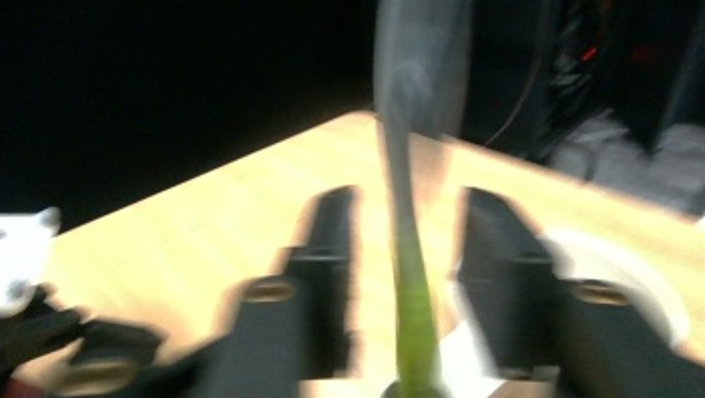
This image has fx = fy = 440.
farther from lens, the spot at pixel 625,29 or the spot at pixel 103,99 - The spot at pixel 625,29.
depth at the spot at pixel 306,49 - 1268 millimeters.
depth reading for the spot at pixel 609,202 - 363 millimeters.
